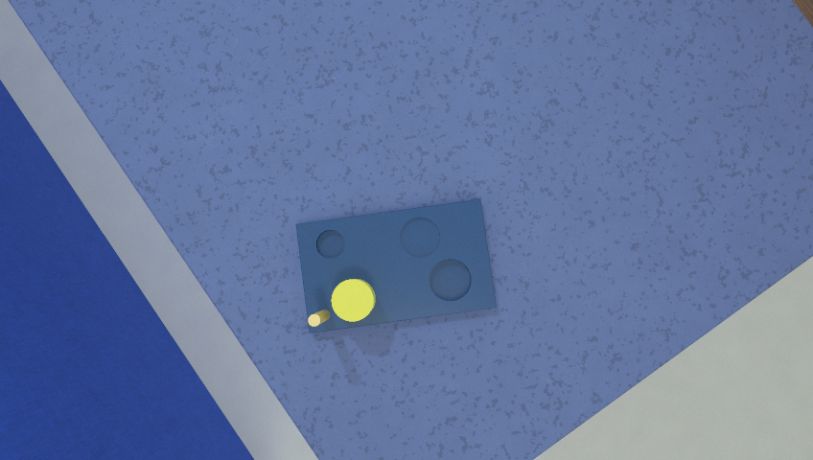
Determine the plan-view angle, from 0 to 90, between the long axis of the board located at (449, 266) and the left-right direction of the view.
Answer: 8°
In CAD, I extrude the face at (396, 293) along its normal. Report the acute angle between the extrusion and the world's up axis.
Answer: 0°
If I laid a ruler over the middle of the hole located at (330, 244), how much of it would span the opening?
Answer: 1 inch
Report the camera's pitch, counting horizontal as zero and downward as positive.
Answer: 86°
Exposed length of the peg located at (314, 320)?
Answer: 2 inches
